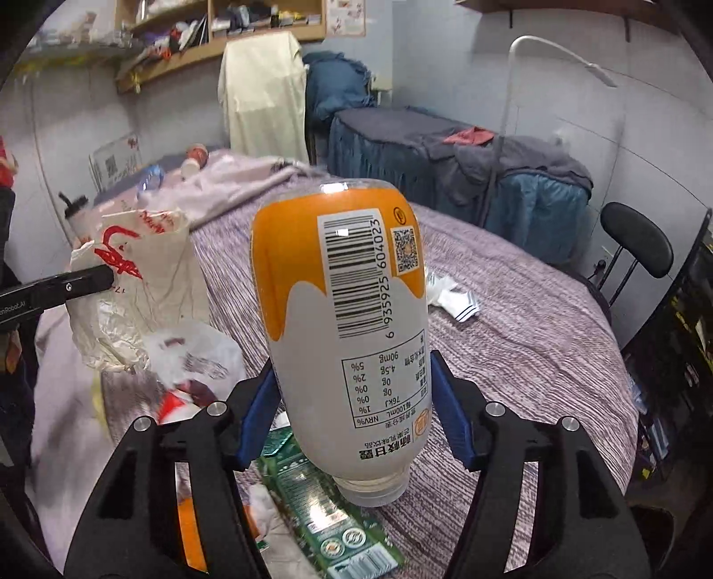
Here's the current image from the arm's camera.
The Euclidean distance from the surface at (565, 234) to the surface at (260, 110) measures 57 in.
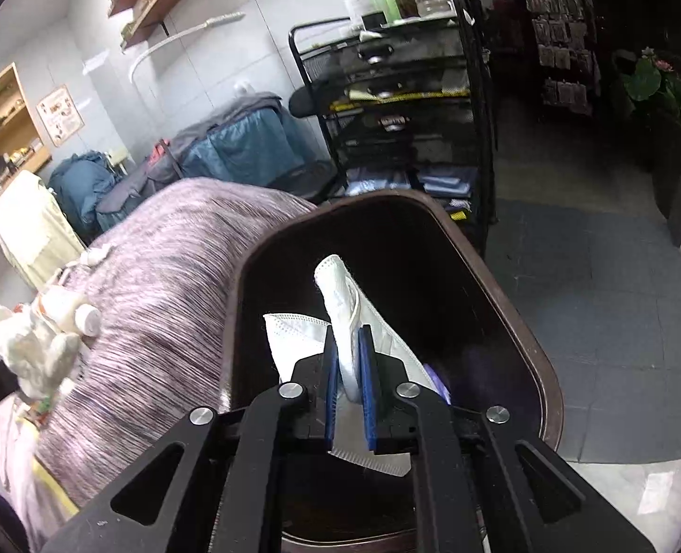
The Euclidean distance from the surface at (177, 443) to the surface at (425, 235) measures 10 in.
